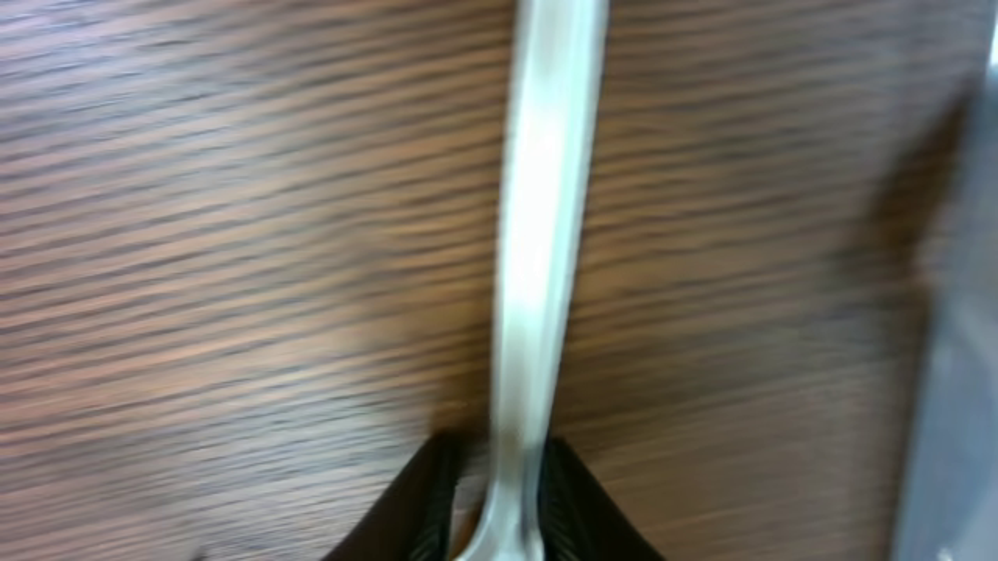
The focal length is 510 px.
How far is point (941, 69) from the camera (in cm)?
7.5
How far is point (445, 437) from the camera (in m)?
0.09
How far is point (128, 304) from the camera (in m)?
0.08
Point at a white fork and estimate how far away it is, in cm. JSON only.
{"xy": [559, 24], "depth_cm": 6.9}
